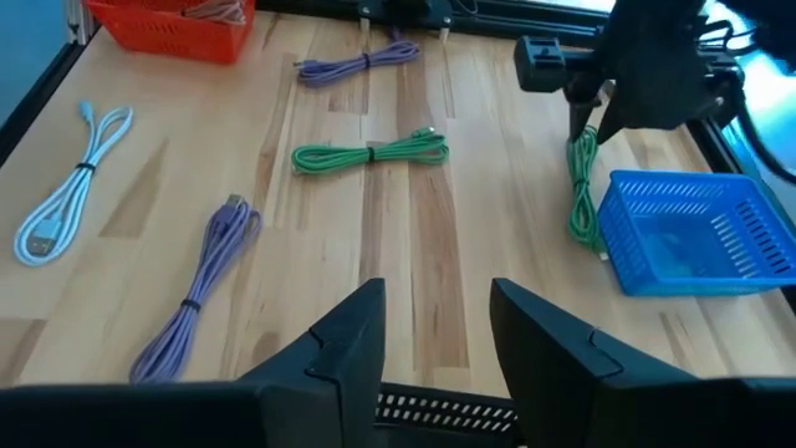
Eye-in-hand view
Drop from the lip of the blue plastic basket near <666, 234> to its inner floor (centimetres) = 5.6 cm
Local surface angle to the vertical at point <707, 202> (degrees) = 12°
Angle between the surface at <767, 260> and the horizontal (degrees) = 75°
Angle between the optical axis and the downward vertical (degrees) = 34°
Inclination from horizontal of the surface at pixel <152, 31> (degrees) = 86°
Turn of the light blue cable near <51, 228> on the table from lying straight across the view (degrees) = 88°
